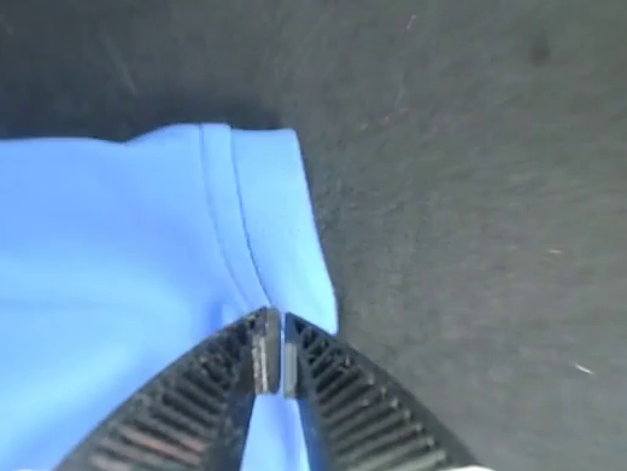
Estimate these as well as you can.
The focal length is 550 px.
Operator: Need depth of point (614, 81) from the camera. [centimeters] Leave out the unit.
Robot: 15.1
Operator: I wonder if point (305, 343) is further away from the camera than point (533, 126).
Robot: Nope.
Operator: depth from camera for point (475, 153)
[centimeters] Leave out the unit.
Robot: 15.5
Operator: please estimate depth for point (502, 313)
[centimeters] Leave out the unit.
Robot: 16.6
